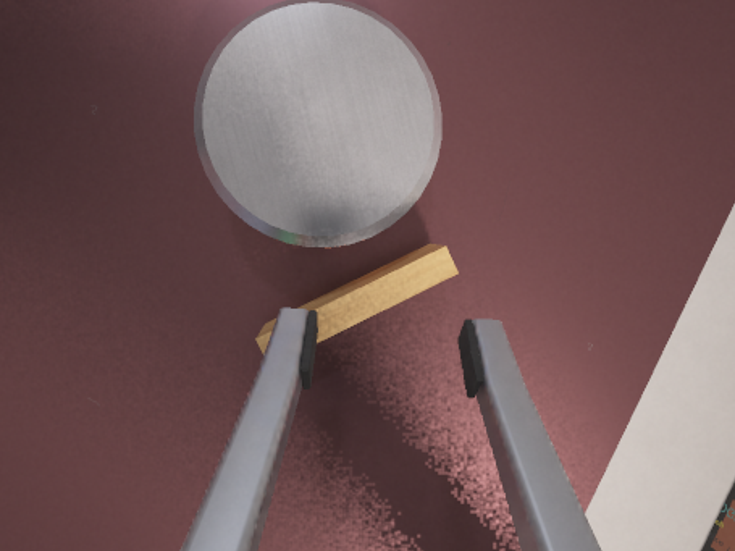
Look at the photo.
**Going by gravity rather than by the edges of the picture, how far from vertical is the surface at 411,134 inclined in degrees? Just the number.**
90

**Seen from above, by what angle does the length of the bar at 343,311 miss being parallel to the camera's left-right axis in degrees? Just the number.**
25

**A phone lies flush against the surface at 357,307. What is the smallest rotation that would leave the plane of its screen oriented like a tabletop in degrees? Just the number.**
0

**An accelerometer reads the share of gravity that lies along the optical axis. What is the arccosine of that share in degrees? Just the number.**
9

